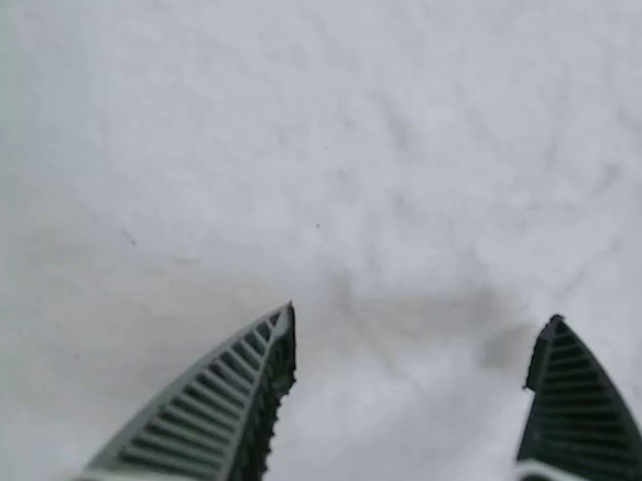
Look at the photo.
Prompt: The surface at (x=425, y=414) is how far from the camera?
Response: 13.8 cm

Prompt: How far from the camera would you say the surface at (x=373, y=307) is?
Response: 12.8 cm

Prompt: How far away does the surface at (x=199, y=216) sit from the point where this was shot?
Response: 12.1 cm

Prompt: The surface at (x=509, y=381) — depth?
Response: 13.4 cm

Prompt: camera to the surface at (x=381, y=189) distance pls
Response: 11.8 cm

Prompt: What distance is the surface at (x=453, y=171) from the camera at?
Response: 11.6 cm

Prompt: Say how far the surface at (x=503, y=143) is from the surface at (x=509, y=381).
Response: 6.3 cm

